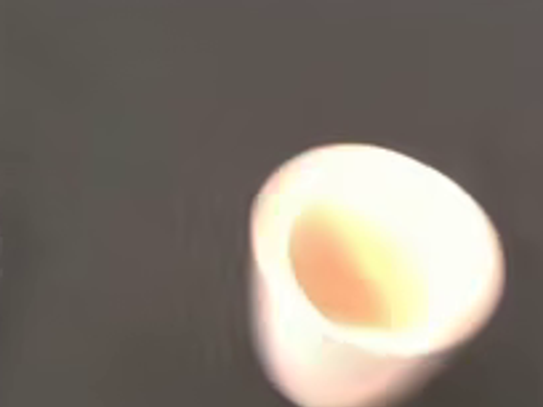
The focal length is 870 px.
Question: The spot at column 235, row 232 is how far from the camera in centimetres? Reply in plain English.
Answer: Judging by eye, the spot at column 235, row 232 is 41.7 cm from the camera.

Question: Locate a cream cup with one point.
Answer: column 371, row 275

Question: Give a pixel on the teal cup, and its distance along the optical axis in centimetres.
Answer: This image doesn't seem to have a teal cup in it.

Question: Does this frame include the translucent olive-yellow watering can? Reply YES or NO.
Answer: NO

